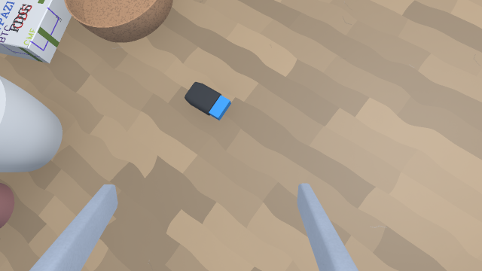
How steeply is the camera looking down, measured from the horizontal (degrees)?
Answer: ~72 deg
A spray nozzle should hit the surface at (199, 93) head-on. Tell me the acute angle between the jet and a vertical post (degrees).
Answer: ~0 deg
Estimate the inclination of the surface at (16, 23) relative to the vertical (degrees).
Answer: ~90 deg
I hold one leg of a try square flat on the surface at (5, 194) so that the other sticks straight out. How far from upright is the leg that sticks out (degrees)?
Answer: ~90 deg
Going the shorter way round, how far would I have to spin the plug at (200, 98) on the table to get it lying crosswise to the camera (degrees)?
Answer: ~33 deg
